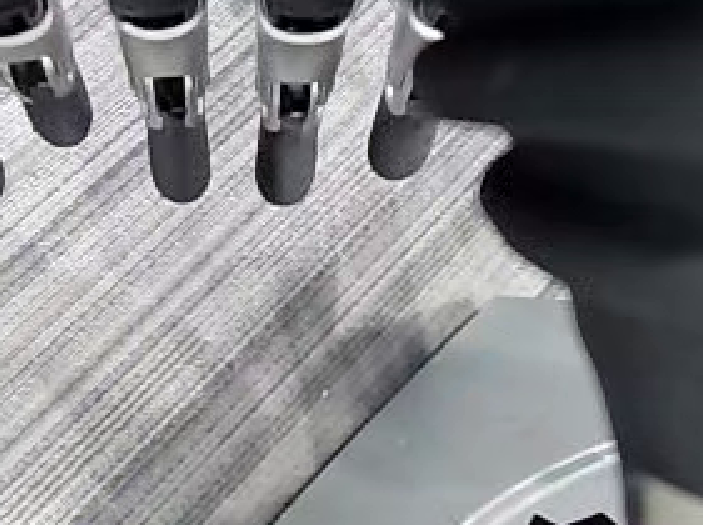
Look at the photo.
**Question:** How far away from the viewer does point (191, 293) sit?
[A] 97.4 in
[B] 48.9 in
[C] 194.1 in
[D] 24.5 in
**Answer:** D

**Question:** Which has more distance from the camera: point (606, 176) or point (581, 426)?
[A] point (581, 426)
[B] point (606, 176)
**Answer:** A

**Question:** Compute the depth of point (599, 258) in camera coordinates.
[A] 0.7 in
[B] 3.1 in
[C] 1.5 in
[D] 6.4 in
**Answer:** B

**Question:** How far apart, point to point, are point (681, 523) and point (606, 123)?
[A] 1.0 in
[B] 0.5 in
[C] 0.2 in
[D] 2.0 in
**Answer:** D

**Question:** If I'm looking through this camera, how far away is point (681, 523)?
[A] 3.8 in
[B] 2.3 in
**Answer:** A

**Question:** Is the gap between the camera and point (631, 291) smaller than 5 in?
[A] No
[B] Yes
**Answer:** B

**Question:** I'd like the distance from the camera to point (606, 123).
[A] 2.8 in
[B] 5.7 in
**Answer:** A

